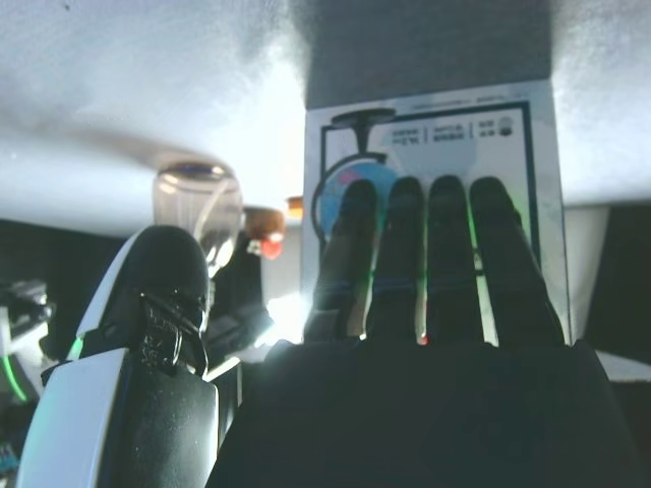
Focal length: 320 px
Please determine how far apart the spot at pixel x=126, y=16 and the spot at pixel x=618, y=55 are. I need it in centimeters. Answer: ~22.7cm
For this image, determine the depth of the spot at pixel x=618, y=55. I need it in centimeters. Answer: ~15.2cm
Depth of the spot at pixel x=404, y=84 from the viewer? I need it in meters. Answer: ~0.177m
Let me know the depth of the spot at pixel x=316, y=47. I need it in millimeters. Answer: ~146mm
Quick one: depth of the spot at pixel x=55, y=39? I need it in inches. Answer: ~5.2in
